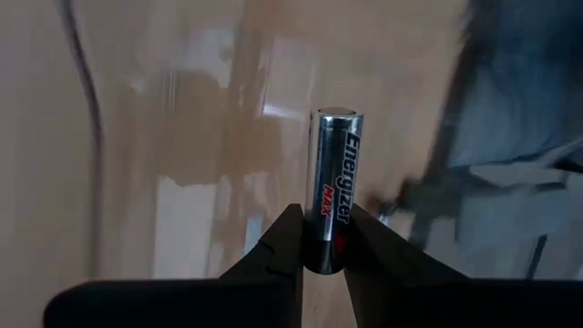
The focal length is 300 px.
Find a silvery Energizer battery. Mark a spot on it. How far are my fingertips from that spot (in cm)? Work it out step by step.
Where the fingertips would meet: at (320, 218), depth ≈ 11.0 cm
Silvery Energizer battery: at (334, 122), depth ≈ 7.5 cm
Ahead = object depth - fingertip depth = 7.5 - 11.0 = -3.5 cm
Right of the fingertips ≈ 0.0 cm
Down from the fingertips ≈ -3.0 cm
Total distance = √(ahead² + right² + down²) = √((-3.5)² + 0.0² + (-3.0)²) = 4.6 cm
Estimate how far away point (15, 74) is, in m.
0.131
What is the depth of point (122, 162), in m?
0.152
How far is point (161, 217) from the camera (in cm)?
16.4
